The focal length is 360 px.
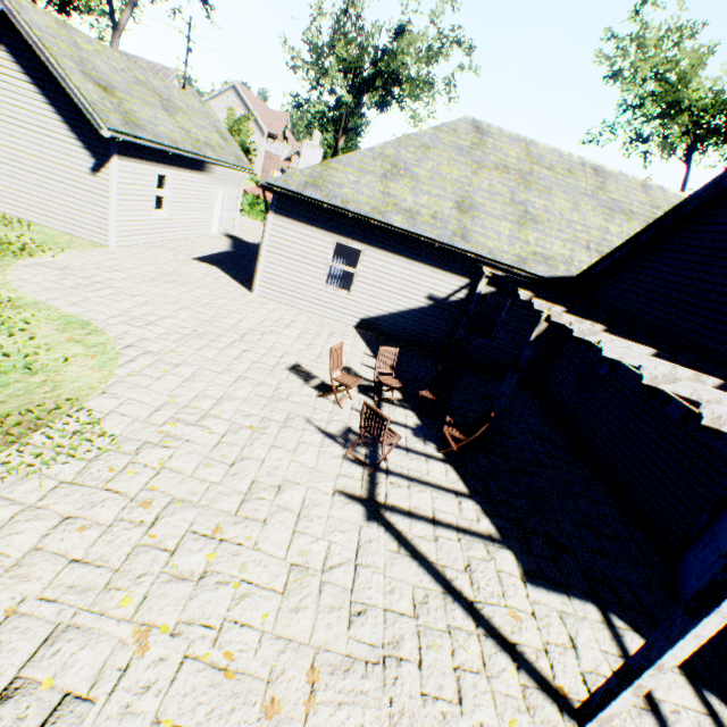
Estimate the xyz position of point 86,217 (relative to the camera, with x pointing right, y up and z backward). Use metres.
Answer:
(-8.82, 4.65, -11.59)

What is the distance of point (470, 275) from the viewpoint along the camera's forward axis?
11.4 metres

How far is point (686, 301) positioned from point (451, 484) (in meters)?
6.40

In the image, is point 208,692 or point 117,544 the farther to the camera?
point 117,544

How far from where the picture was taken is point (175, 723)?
107 inches

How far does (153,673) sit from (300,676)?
1.20 meters

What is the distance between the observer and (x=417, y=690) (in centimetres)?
339

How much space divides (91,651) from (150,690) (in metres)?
0.59

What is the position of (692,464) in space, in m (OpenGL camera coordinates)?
(5.85, -1.79, -6.47)

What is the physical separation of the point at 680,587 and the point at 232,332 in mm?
9821

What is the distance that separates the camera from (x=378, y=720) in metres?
3.10

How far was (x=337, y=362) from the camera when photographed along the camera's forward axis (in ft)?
24.8

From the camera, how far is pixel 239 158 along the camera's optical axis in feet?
62.6

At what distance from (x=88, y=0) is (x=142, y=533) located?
2556 inches

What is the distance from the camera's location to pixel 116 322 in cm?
774

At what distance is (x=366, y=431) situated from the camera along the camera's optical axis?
5.92 meters

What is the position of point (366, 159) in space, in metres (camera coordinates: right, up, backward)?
(0.09, 6.63, -11.81)

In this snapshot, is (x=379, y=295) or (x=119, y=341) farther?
(x=379, y=295)

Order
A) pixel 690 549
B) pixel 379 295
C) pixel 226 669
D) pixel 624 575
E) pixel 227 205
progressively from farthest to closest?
pixel 227 205 > pixel 379 295 > pixel 690 549 > pixel 624 575 > pixel 226 669

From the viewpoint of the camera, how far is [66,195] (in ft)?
37.3

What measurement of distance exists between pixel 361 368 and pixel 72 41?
42.1 ft

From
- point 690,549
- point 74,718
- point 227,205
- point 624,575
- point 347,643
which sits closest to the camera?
point 74,718

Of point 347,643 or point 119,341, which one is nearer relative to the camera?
point 347,643
